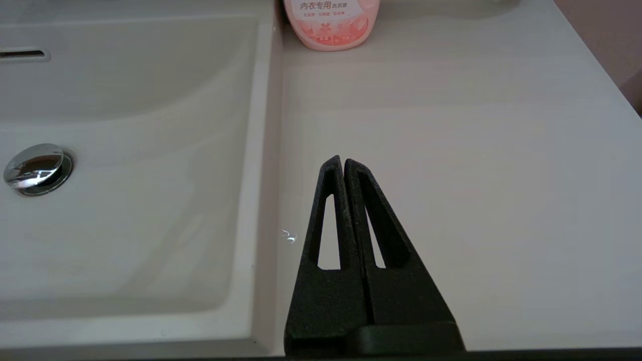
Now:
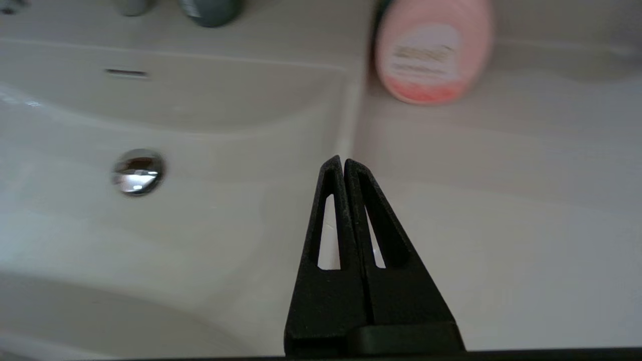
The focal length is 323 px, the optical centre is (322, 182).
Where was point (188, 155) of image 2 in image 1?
[103, 143]
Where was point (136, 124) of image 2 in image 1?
[40, 123]
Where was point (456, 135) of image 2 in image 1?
[373, 69]
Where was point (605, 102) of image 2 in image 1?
[491, 30]
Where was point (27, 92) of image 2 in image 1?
out of view
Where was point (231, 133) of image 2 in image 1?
[151, 112]
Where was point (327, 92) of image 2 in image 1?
[242, 44]
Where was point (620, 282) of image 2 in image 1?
[545, 157]
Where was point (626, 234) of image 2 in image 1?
[538, 120]
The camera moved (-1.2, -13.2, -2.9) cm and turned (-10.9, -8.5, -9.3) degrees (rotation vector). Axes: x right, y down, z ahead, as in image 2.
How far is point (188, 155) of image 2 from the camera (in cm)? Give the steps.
Match in image 1: (103, 143)
Lens distortion: small
Corrected for the turn = (103, 143) rotated by (10.9, 8.5, 9.3) degrees = (172, 54)
Parallax in y = 54 - 155 = -101 px
Pixels from centre = 54 - 182 = -128 px
Depth = (focal length * move down - pixels from centre * move ahead) / parallax = (323 * (-13.2) - (-128) * (-2.9)) / (-101) = (-4263.6 - 371.2) / (-101) = -4634.8 / (-101) = 45.9 cm
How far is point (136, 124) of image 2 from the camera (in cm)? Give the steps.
Match in image 1: (40, 123)
Lens distortion: small
Corrected for the turn = (40, 123) rotated by (10.9, 8.5, 9.3) degrees = (118, 27)
Parallax in y = 27 - 124 = -97 px
Pixels from centre = 27 - 182 = -155 px
Depth = (focal length * move down - pixels from centre * move ahead) / parallax = (323 * (-13.2) - (-155) * (-2.9)) / (-97) = (-4263.6 - 449.5) / (-97) = -4713.1 / (-97) = 48.6 cm
